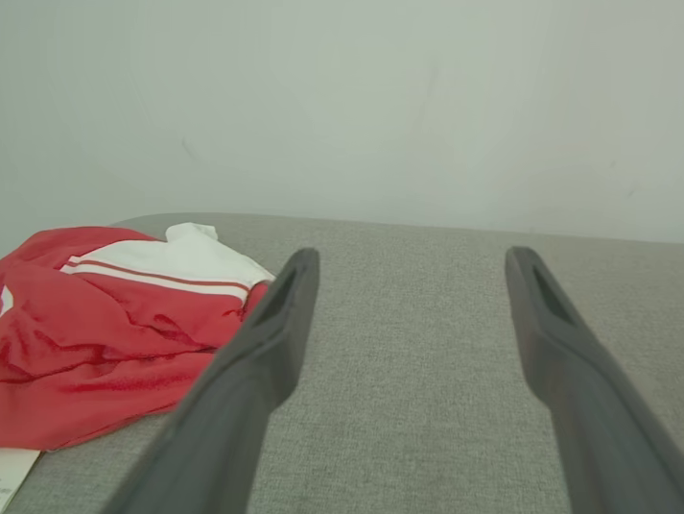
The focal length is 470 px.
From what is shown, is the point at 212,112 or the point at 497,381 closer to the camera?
the point at 497,381

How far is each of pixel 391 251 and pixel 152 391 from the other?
0.22 m

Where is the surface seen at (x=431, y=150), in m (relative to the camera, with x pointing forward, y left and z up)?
(0.575, -0.114, 0.134)

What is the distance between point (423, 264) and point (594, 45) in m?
0.34

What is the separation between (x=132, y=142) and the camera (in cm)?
65.1

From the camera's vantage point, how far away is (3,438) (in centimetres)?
24.6

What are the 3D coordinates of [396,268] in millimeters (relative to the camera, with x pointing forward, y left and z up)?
(374, -46, -9)

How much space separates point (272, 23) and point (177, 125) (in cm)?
18.3

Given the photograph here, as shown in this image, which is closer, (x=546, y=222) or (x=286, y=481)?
(x=286, y=481)

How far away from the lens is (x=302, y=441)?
238mm

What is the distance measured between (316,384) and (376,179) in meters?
0.39

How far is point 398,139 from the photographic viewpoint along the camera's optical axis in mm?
578

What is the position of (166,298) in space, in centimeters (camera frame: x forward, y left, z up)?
(30.5, 10.7, -2.6)

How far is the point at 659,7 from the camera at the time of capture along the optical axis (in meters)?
0.45

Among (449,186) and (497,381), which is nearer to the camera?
(497,381)

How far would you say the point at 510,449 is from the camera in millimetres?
221

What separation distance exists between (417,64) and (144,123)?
361mm

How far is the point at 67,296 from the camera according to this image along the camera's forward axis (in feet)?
1.00

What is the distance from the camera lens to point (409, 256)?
0.39 m

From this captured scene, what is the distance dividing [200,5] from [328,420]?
512mm

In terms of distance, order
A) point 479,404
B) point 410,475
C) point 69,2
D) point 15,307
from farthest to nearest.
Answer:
point 69,2
point 15,307
point 479,404
point 410,475

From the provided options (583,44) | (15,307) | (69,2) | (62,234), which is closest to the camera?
(15,307)

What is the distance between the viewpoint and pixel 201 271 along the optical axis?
33.1 cm
